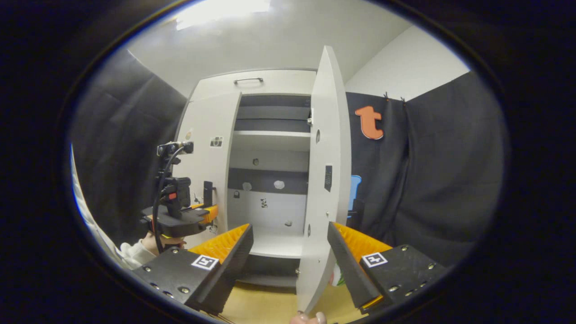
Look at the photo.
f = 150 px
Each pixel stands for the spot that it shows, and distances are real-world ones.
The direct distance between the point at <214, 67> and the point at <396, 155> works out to 223cm.
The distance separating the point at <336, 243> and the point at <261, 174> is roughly 60cm.
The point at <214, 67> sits 134cm from the camera.
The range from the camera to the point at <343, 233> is 11cm.
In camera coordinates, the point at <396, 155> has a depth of 69cm.
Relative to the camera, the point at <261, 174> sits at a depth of 68cm.
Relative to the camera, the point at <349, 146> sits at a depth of 14cm.
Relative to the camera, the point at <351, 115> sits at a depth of 79cm.
